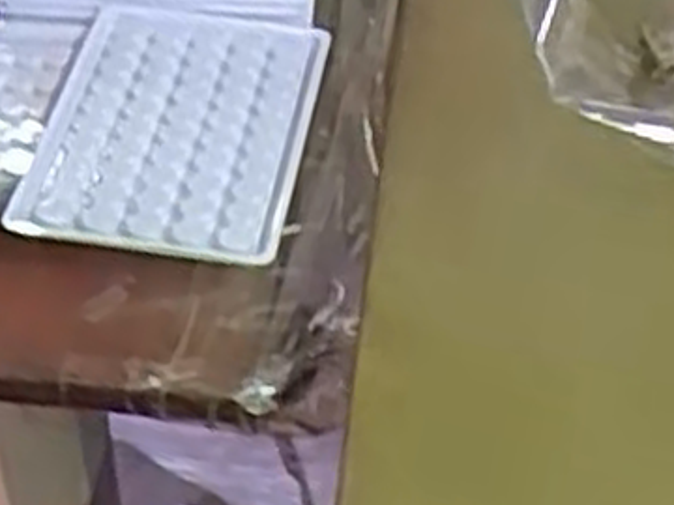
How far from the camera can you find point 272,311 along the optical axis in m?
0.480

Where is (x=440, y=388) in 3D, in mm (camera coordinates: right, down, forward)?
(30, 39, 416)

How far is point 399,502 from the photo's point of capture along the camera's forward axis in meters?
0.392

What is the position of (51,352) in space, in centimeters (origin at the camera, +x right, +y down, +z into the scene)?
(-9.4, 3.3, 47.3)

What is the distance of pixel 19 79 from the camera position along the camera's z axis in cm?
54.8

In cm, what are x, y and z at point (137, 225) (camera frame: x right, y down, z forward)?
(-6.8, -0.9, 48.5)

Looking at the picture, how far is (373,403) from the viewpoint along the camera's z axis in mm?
411

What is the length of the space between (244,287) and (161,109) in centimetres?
8.5

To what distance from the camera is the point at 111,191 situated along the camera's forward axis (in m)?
0.498

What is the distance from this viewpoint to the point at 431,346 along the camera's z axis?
0.423 metres

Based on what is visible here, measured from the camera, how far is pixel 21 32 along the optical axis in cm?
56.4

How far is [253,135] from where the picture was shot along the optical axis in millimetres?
518

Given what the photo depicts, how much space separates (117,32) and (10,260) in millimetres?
108

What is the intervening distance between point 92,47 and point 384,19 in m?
0.116

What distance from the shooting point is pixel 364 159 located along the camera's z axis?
0.531 metres

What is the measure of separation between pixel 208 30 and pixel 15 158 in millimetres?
95
